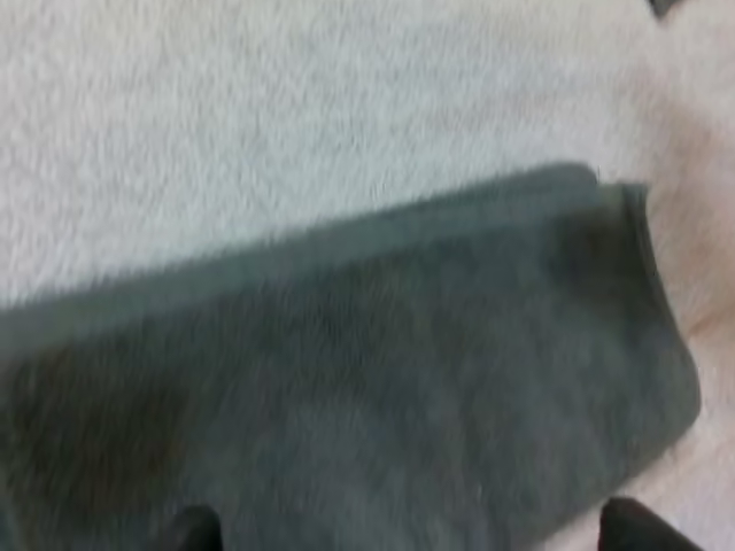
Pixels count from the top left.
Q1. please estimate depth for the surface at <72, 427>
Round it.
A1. Around 18 centimeters

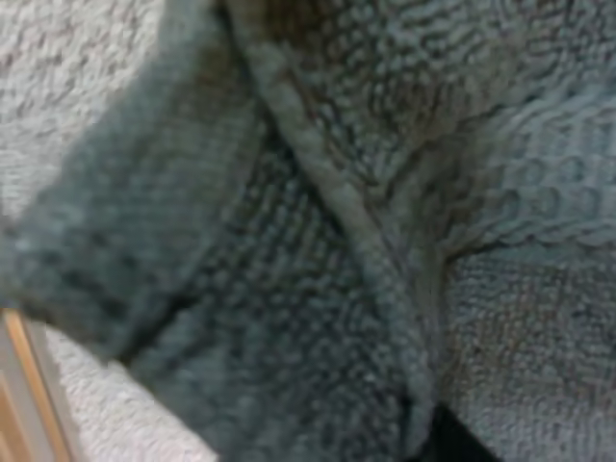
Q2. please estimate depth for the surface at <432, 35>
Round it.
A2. Around 11 centimeters

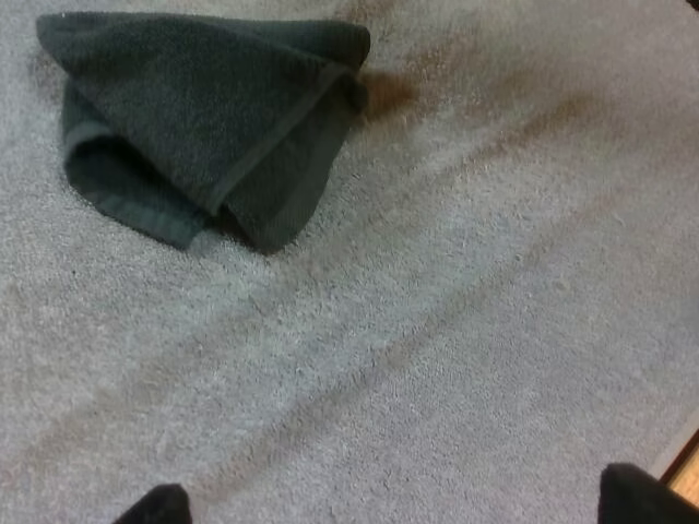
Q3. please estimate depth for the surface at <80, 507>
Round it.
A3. Around 27 centimeters

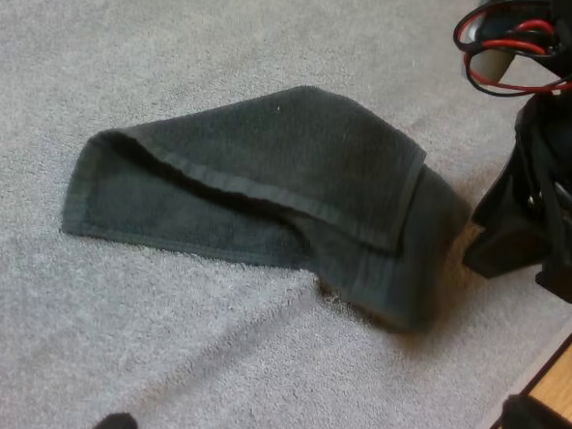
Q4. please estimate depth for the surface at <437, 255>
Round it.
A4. Around 42 centimeters

